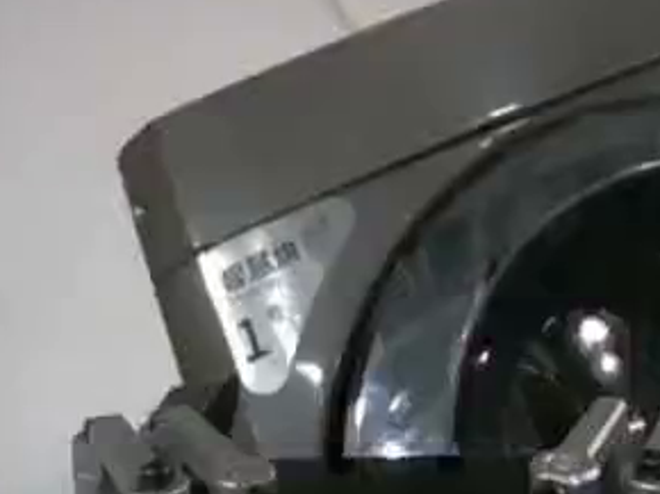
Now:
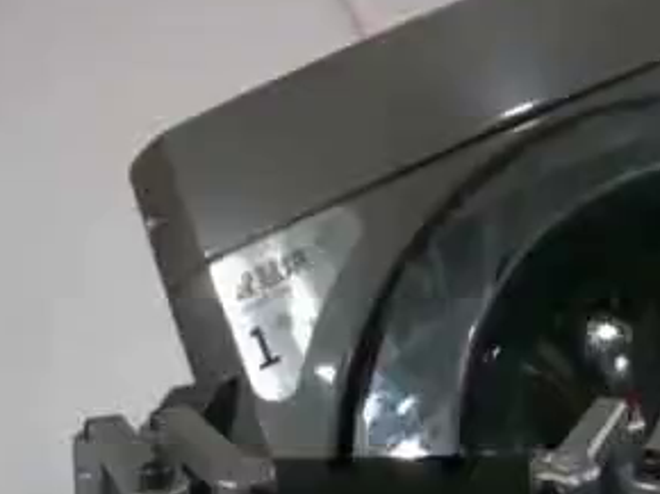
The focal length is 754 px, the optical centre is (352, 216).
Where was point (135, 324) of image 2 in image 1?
[116, 320]
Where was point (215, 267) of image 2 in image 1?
[203, 258]
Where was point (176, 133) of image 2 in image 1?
[168, 121]
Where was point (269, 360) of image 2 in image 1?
[257, 353]
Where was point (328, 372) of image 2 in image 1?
[318, 368]
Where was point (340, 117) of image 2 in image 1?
[332, 109]
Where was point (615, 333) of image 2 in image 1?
[606, 333]
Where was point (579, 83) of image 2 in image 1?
[574, 81]
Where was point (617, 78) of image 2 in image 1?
[613, 77]
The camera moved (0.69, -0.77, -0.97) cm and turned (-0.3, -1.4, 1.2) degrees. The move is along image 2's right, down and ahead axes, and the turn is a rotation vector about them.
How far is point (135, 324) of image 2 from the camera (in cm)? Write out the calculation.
Same point in image 1: (116, 320)
Lens distortion: small
With the camera's turn undone = (116, 320) rotated by (0.3, 1.4, -1.2) degrees = (138, 320)
Parallax in y = 320 - 324 = -4 px, too small to triangulate
Estimated depth ≈ 133.3 cm
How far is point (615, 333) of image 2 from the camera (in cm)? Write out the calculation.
Same point in image 1: (606, 333)
Lens distortion: small
With the camera's turn undone = (606, 333) rotated by (0.3, 1.4, -1.2) degrees = (629, 324)
Parallax in x = 629 - 615 = 14 px
Pixels from centre = 629 - 352 = 277 px
Depth = (focal length * move right - pixels from centre * move ahead) / parallax = (754 * 0.69 - 277 * (-0.97)) / 14 = (520.26 - (-268.69)) / 14 = 788.95 / 14 = 56.4 cm
